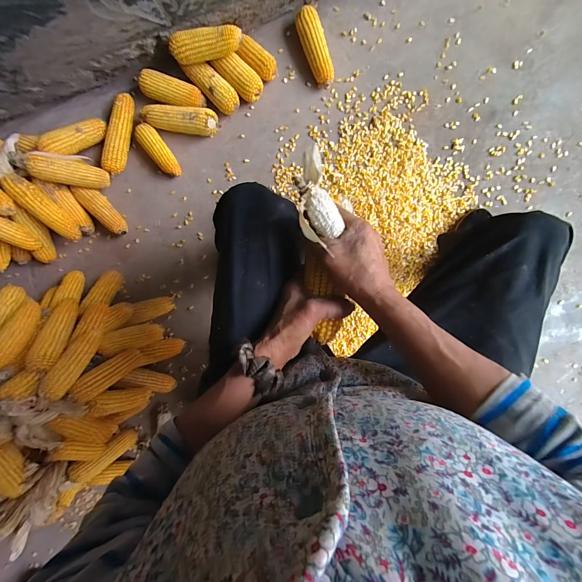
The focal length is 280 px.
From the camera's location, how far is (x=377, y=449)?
14.9 cm

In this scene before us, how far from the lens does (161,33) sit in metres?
0.664

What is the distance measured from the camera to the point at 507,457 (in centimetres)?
14.8

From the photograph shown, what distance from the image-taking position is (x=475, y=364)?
0.250m

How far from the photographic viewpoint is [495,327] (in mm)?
334

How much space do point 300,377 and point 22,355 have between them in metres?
0.664

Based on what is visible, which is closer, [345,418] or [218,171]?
[345,418]

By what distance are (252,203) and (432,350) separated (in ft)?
0.820

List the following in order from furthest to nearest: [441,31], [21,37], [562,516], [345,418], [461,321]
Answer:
[441,31], [21,37], [461,321], [345,418], [562,516]

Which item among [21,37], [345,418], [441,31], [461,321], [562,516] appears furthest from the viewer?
[441,31]

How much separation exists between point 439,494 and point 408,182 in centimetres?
79.3

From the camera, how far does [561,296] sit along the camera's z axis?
80.7 centimetres

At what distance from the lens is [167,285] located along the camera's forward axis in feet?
2.711

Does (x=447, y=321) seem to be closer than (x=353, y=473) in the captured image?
No

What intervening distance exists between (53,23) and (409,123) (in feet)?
2.693

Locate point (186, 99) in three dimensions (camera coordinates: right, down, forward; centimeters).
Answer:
(-27.2, -50.0, 73.2)

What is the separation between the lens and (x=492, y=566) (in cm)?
9.6

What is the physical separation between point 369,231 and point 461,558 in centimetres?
25.7

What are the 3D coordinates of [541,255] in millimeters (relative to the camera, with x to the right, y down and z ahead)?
(301, -42, 337)

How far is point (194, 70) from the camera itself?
0.717 m

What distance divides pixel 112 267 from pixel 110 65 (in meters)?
0.514

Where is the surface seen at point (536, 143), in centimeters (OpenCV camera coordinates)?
(66.0, -39.7, 75.4)

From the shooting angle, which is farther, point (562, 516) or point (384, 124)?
point (384, 124)
